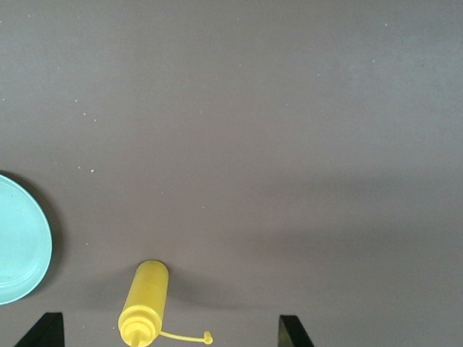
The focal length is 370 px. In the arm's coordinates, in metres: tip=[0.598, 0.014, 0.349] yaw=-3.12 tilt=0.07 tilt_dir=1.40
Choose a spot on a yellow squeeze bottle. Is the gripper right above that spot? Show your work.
Yellow squeeze bottle: pixel (141, 320)
Where the gripper would land: (191, 187)
Gap right in the picture ≈ -0.049 m
Gap up in the picture ≈ -0.107 m
Picture right, in the arm's axes = (cos(yaw), sin(yaw)) = (cos(-3.12), sin(-3.12)) = (-1.000, -0.022)
Picture up, in the arm's axes = (-sin(yaw), cos(yaw)) = (0.022, -1.000)
Move = gap right × picture right + gap up × picture up = -0.049 × (-1.000, -0.022) + (-0.107) × (0.022, -1.000) = (0.047, 0.108) m
Goal = tip + move = (0.598, 0.014) + (0.047, 0.108) = (0.645, 0.122) m
Distance to move = √(0.047² + 0.108²) = 0.118 m
Lined up (within 0.02 m)? 0.118 ≥ 0.02, so no
